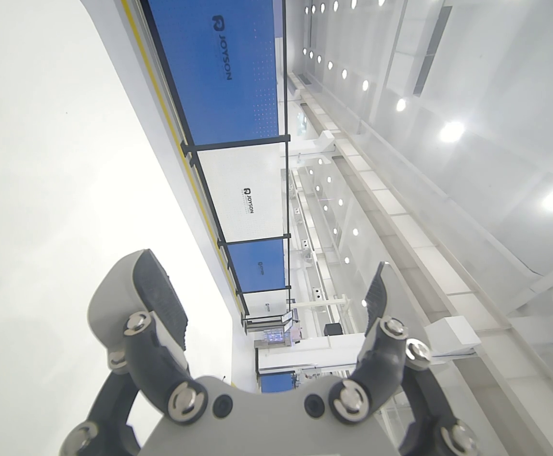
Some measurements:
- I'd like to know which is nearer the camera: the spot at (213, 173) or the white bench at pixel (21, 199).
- the white bench at pixel (21, 199)
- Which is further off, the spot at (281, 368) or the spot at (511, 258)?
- the spot at (281, 368)
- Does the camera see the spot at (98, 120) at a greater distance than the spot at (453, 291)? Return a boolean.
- false
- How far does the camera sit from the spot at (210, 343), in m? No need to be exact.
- approx. 0.6 m
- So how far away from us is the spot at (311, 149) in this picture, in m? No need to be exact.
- approx. 5.8 m
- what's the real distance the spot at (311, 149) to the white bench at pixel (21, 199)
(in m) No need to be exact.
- approx. 6.0 m
